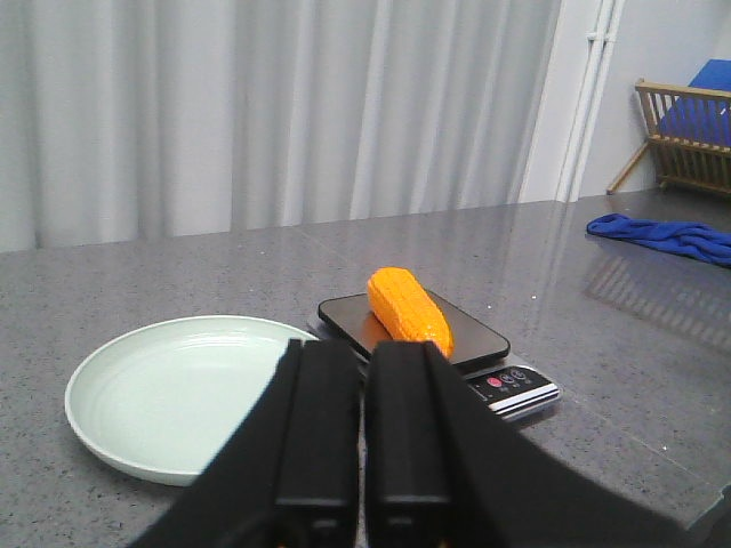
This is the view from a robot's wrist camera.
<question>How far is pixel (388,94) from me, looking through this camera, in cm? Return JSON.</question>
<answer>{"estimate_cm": 88.1}</answer>
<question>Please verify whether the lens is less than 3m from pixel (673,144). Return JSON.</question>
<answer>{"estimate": true}</answer>
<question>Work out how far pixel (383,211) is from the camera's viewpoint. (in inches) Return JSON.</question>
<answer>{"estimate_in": 37.6}</answer>
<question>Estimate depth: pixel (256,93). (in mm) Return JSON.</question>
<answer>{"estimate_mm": 773}</answer>
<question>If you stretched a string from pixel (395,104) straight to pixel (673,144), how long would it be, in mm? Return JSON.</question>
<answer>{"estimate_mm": 829}</answer>
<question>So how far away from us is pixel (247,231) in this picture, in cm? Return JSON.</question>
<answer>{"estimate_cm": 82.1}</answer>
